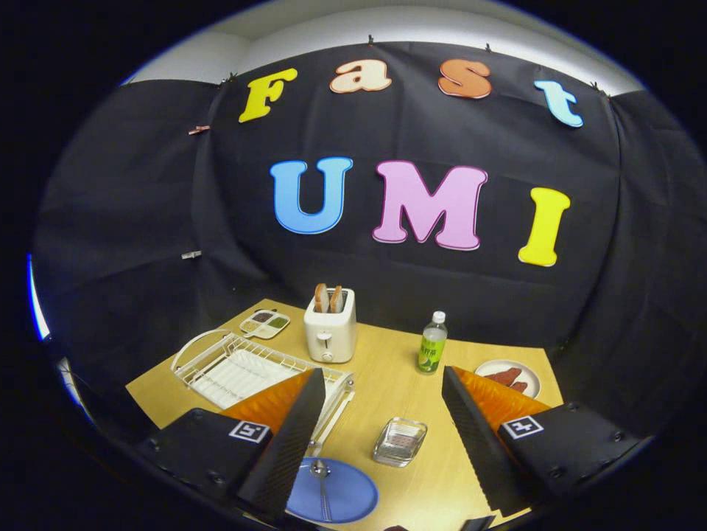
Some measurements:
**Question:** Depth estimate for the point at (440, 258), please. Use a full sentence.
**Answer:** In this image, the depth of the point at (440, 258) is roughly 28.8 in.

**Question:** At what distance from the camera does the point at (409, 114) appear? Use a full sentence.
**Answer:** The point at (409, 114) lies at roughly 23.7 in from the camera.

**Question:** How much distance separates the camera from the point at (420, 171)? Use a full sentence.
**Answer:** From the viewpoint of this photo, the point at (420, 171) is 26.0 in away.

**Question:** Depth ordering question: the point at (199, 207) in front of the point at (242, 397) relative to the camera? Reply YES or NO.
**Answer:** NO

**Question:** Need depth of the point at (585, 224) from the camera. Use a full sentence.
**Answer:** Looking through the camera, the point at (585, 224) is about 20.4 in away.

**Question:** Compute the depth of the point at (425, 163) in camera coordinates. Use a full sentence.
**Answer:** The point at (425, 163) has a depth from the camera of 25.5 in.

